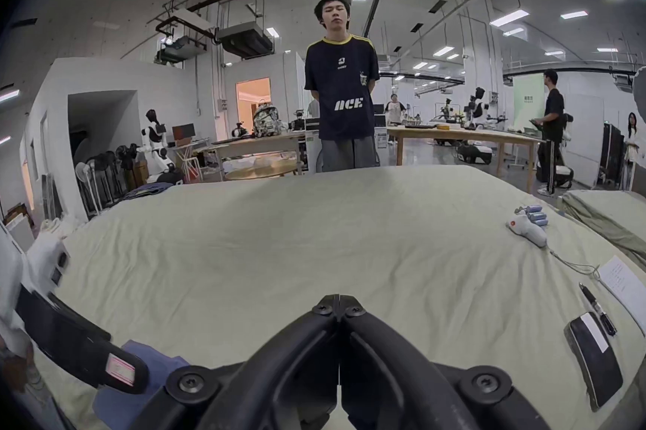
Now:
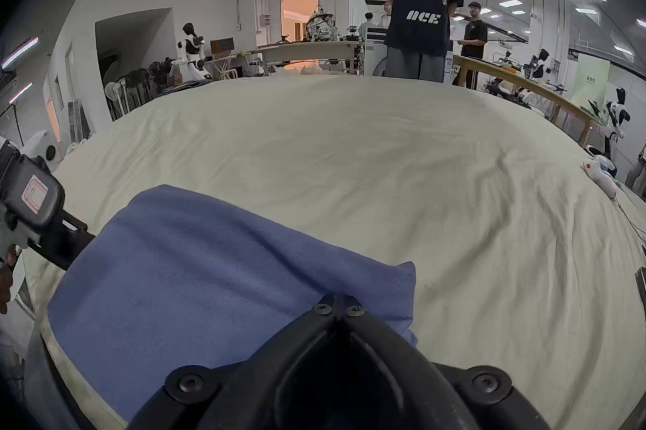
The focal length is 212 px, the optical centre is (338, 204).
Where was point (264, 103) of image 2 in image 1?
[207, 232]
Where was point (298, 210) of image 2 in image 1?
[224, 348]
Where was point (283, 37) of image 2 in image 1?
[239, 125]
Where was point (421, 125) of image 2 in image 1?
[328, 247]
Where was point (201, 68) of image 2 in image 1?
[164, 156]
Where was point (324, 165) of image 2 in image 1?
[242, 310]
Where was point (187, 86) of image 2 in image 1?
[148, 192]
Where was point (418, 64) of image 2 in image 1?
[352, 148]
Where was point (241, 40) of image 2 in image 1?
[201, 125]
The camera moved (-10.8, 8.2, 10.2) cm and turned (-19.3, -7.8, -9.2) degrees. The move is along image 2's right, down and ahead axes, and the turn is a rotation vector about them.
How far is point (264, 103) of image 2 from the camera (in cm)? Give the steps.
In image 1: (207, 232)
Lens distortion: too large to triangulate
Depth by eye ≈ 43.7 cm
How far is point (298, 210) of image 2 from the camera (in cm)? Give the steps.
In image 1: (224, 348)
Lens distortion: too large to triangulate
Depth by eye ≈ 18.4 cm
